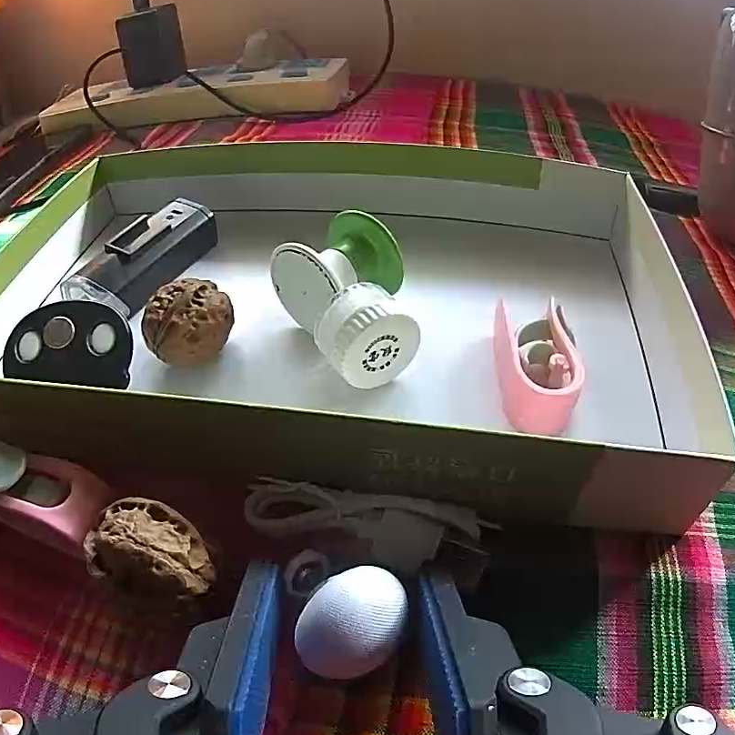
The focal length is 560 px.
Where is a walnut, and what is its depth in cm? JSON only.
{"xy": [186, 317], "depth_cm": 16.4}
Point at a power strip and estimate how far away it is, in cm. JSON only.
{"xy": [297, 86], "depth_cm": 33.0}
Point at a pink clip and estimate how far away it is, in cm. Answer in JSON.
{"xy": [538, 366], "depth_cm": 15.5}
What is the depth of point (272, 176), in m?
0.22
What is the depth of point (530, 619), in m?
0.12
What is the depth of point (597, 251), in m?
0.21
